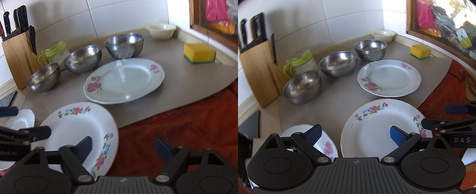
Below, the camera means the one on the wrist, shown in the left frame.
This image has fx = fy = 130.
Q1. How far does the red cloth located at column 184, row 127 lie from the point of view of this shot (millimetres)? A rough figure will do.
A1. 182

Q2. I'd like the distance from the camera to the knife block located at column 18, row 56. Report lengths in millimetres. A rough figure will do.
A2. 366

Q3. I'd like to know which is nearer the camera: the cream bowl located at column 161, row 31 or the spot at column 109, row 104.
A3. spot at column 109, row 104

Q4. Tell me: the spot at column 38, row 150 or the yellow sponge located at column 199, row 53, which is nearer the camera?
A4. spot at column 38, row 150

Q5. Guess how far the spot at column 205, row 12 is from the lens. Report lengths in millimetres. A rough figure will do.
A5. 296

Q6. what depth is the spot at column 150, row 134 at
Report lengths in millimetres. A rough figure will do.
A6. 188

